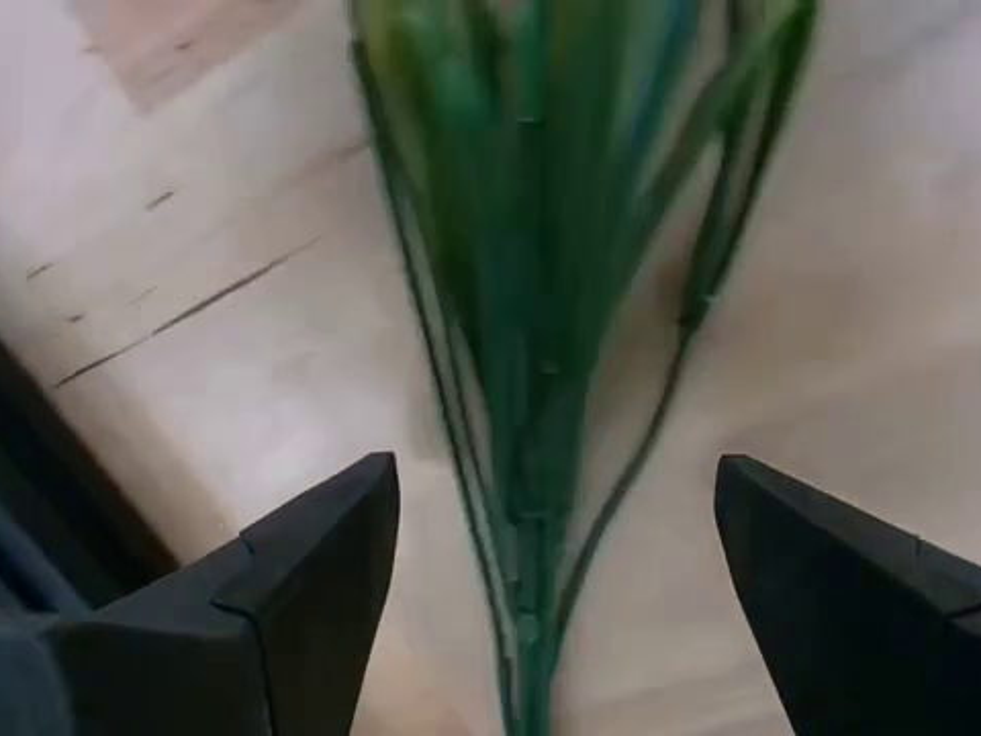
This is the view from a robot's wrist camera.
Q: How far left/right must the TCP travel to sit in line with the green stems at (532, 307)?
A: left: 6 mm
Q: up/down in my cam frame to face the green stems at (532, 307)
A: up
